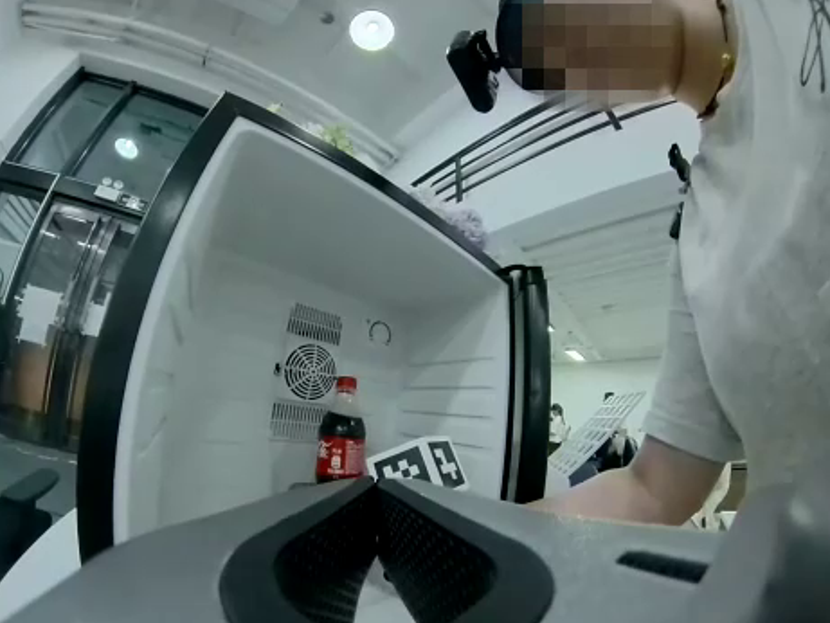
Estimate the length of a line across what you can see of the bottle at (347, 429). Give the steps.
Real span ≈ 5.7 cm
Opposite edges: (319, 429), (364, 429)
Apparent span = 364 - 319 = 45 px
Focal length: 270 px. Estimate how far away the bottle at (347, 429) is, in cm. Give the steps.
Distance = focal length × real span / apparent span = 270 × 5.7 / 45 = 34.2 cm
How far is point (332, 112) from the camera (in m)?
3.014
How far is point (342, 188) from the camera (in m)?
0.228
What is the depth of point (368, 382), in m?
0.471
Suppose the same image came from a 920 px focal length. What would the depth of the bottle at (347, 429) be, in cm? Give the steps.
Distance = focal length × real span / apparent span = 920 × 5.7 / 45 = 116.5 cm
